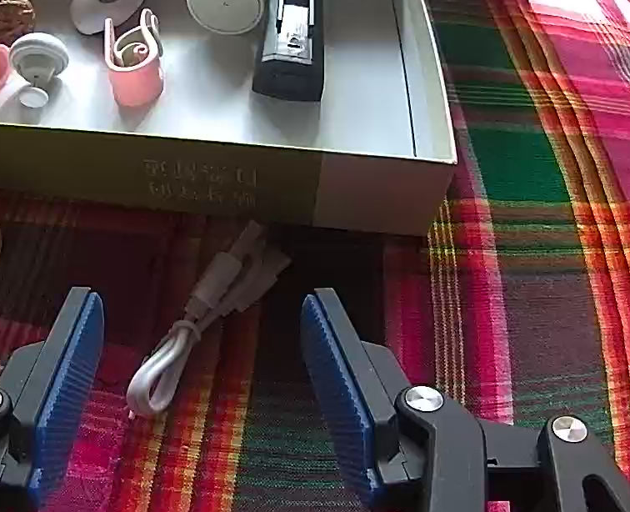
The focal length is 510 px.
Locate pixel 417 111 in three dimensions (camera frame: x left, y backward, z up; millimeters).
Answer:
(-39, -181, 51)

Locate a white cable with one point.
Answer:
[202, 321]

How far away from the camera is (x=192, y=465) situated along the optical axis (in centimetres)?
12.3

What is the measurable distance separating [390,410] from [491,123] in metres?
0.147

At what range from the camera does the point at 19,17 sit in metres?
0.186

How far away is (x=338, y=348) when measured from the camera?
0.330 feet

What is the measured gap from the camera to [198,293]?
0.133 meters

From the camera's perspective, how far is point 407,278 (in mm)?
157

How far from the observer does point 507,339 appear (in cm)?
14.9

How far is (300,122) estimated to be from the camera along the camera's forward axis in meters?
0.185

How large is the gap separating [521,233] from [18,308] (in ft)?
0.545

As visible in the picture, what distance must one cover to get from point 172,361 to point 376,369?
0.057 m

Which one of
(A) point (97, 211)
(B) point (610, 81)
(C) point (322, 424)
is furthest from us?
(B) point (610, 81)

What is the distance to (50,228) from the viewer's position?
154 mm

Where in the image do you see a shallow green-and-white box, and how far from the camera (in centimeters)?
(375,188), 14.3 centimeters

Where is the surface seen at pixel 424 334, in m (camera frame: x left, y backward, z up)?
(-0.033, -0.148, -0.023)

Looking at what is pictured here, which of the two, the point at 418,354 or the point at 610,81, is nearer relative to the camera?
the point at 418,354

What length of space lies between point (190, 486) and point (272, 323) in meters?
0.051

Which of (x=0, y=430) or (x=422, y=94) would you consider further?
(x=422, y=94)
